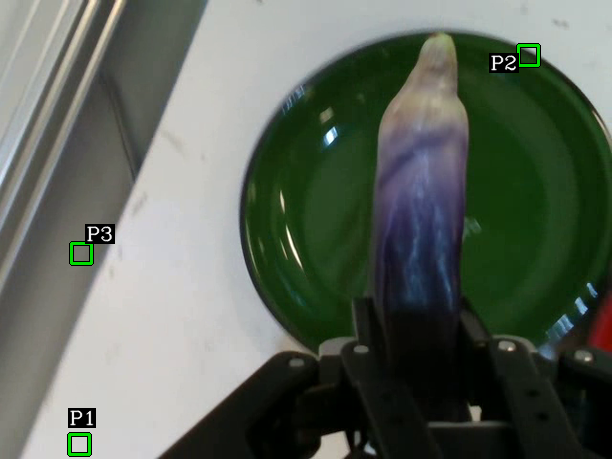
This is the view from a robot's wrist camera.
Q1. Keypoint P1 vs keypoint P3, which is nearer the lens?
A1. Keypoint P1

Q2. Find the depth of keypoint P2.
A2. Roughly 35.4 centimetres

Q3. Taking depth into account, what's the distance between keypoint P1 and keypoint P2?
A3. Roughly 39.1 centimetres

